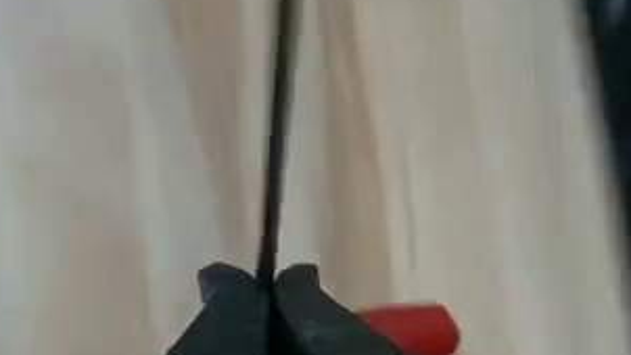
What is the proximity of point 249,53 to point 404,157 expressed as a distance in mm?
69

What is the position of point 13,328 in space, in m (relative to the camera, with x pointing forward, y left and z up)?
(0.206, 0.098, -0.049)

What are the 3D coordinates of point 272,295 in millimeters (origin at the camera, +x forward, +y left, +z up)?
(94, 6, -16)

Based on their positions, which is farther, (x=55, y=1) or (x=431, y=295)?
(x=431, y=295)

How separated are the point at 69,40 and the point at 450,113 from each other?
142 mm

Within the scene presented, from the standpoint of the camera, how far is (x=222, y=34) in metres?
0.240

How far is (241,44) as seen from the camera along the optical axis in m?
0.242

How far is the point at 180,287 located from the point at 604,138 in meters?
0.177

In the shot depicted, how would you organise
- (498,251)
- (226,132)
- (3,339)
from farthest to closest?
(498,251) → (226,132) → (3,339)

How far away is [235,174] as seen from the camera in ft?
0.774

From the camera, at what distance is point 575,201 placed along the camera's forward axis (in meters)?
0.279

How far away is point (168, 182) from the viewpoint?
228 millimetres

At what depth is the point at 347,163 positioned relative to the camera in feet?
0.821

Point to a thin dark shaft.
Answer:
(274, 220)

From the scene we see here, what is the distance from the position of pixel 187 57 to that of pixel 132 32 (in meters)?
0.021

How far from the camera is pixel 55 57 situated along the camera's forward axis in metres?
0.219

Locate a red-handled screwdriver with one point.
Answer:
(408, 337)

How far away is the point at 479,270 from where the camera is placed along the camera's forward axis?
0.863 ft

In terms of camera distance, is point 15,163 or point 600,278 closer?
point 15,163
